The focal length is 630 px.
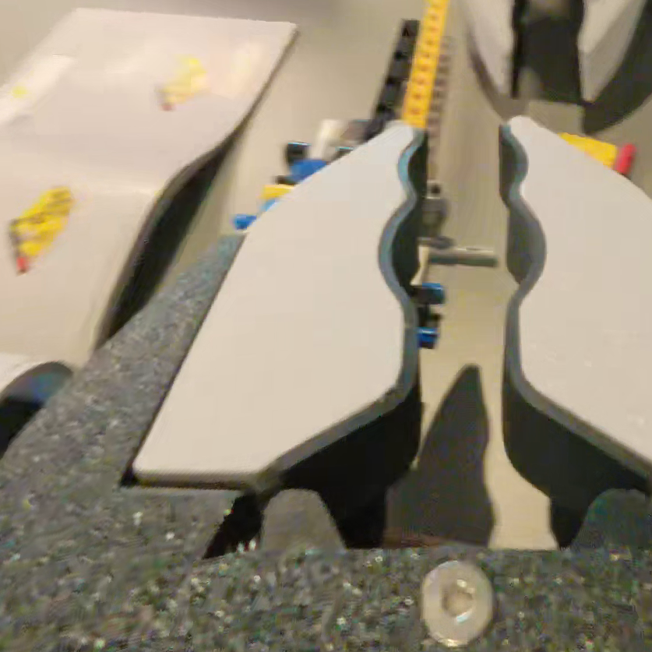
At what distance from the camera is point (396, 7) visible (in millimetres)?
289

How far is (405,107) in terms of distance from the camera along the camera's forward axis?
8.96 inches

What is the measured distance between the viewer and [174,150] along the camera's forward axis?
0.26 metres

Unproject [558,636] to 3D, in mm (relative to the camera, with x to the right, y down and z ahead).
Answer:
(18, 23, 52)

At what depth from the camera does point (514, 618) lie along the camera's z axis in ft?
0.18

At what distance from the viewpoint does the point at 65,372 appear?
0.714ft

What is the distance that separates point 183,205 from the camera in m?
0.26

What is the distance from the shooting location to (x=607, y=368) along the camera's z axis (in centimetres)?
7.1

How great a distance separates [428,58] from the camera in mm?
235

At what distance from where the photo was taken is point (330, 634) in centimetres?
5.6
